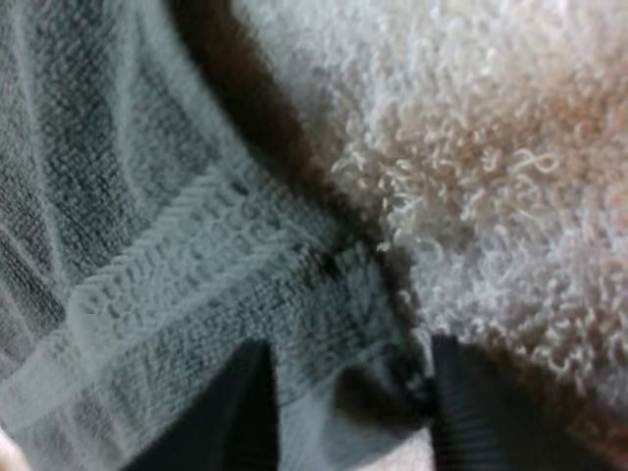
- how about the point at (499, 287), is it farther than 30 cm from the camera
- no
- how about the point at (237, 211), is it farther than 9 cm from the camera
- yes
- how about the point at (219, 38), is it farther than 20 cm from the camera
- no
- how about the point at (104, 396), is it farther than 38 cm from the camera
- no
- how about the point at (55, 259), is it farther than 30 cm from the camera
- no
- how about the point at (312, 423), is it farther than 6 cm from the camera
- yes
